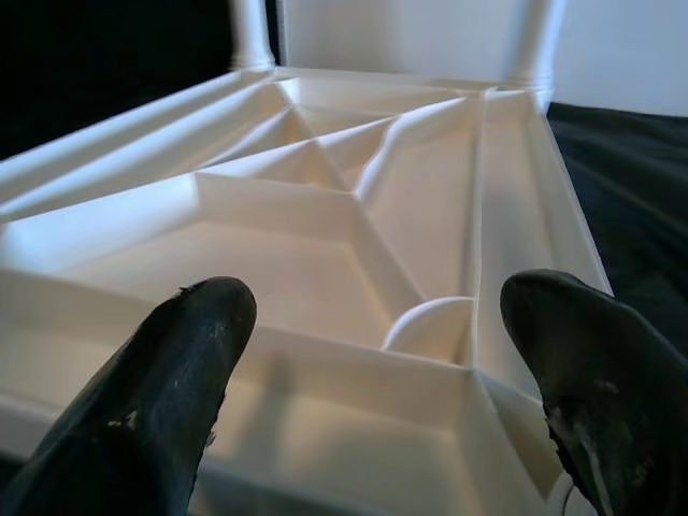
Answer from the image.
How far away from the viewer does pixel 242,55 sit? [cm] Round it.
44 centimeters.
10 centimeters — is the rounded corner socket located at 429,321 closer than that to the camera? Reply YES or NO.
NO.
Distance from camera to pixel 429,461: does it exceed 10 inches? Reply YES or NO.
NO.
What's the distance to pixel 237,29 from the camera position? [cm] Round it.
43 centimeters.
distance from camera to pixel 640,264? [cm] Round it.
21 centimeters.
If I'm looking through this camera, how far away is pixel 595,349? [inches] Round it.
3 inches.
